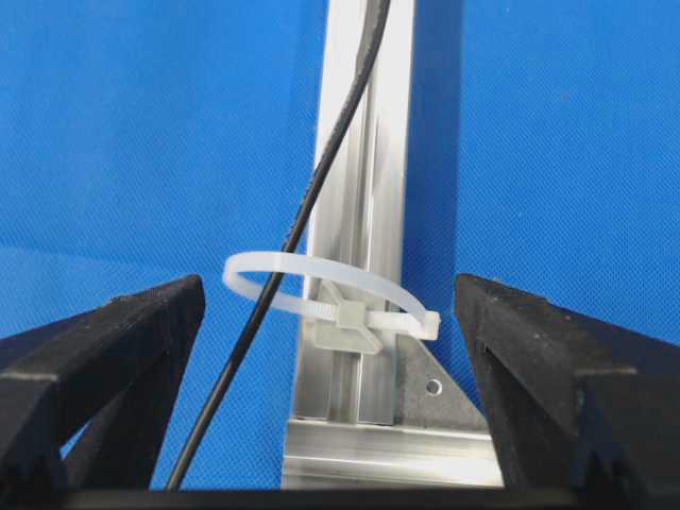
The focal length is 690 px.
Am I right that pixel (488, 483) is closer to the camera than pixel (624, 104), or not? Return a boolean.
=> true
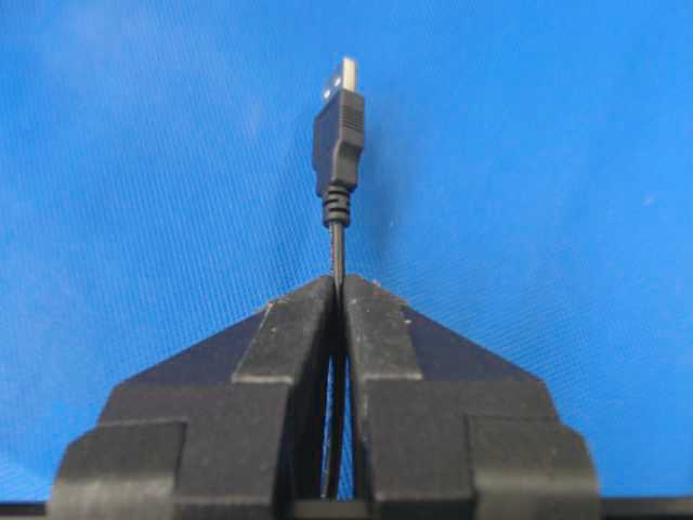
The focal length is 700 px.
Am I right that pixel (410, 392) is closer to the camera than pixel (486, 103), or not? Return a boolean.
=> true
